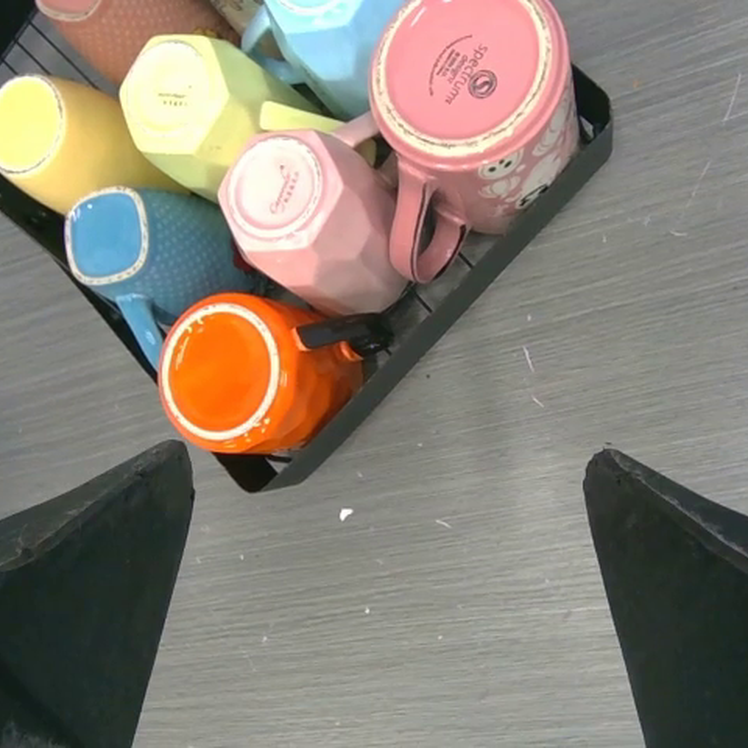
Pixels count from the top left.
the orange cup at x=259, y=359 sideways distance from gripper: left by 67 millimeters
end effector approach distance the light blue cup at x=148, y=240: 191 millimeters
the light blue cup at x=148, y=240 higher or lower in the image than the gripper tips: higher
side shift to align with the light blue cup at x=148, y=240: left by 123 millimeters
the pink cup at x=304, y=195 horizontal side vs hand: left
